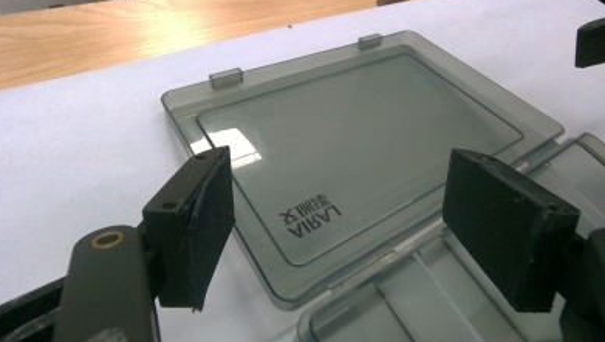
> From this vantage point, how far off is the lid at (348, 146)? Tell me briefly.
Estimated at 20.4 cm.
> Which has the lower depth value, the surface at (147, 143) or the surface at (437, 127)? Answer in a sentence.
That would be the surface at (147, 143).
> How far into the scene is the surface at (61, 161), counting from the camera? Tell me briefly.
16.5 cm.
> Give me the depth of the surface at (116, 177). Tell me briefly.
Around 16.6 cm.
